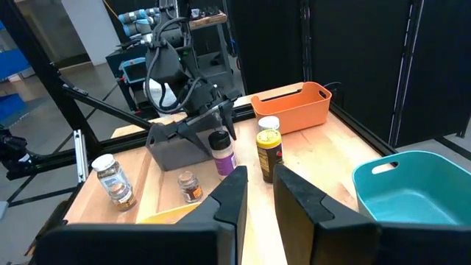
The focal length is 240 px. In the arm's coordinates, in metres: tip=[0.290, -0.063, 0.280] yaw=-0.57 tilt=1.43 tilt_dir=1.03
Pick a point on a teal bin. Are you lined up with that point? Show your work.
Teal bin: at (417, 193)
Spot straight below the gripper: below the image
Offset right in the image ≈ 0.241 m
Offset up in the image ≈ 0.214 m
Image right, in the arm's axes = (cos(yaw), sin(yaw)) = (cos(-0.57), sin(-0.57)) = (0.842, -0.540)
Image up, in the arm's axes = (-sin(yaw), cos(yaw)) = (0.540, 0.842)
Move = offset right × image right + offset up × image up = 0.241 × (0.842, -0.540) + 0.214 × (0.540, 0.842) = (0.318, 0.050) m
Target = tip + move = (0.290, -0.063) + (0.318, 0.050) = (0.608, -0.013) m
Distance to move = √(0.318² + 0.050²) = 0.322 m
Lined up (within 0.02 m)? 0.322 ≥ 0.02, so no
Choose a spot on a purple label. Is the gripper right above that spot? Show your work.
Purple label: at (226, 164)
Spot straight below the gripper: below the image
Offset right in the image ≈ -0.083 m
Offset up in the image ≈ 0.319 m
Image right, in the arm's axes = (cos(yaw), sin(yaw)) = (cos(-0.57), sin(-0.57)) = (0.842, -0.540)
Image up, in the arm's axes = (-sin(yaw), cos(yaw)) = (0.540, 0.842)
Move = offset right × image right + offset up × image up = -0.083 × (0.842, -0.540) + 0.319 × (0.540, 0.842) = (0.102, 0.313) m
Target = tip + move = (0.290, -0.063) + (0.102, 0.313) = (0.392, 0.250) m
Distance to move = √(0.102² + 0.313²) = 0.329 m
Lined up (within 0.02 m)? 0.329 ≥ 0.02, so no
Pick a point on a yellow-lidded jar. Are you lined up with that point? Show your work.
Yellow-lidded jar: at (268, 136)
Spot straight below the gripper: below the image
Offset right in the image ≈ 0.015 m
Offset up in the image ≈ 0.312 m
Image right, in the arm's axes = (cos(yaw), sin(yaw)) = (cos(-0.57), sin(-0.57)) = (0.842, -0.540)
Image up, in the arm's axes = (-sin(yaw), cos(yaw)) = (0.540, 0.842)
Move = offset right × image right + offset up × image up = 0.015 × (0.842, -0.540) + 0.312 × (0.540, 0.842) = (0.181, 0.255) m
Target = tip + move = (0.290, -0.063) + (0.181, 0.255) = (0.471, 0.192) m
Distance to move = √(0.181² + 0.255²) = 0.313 m
Lined up (within 0.02 m)? 0.313 ≥ 0.02, so no
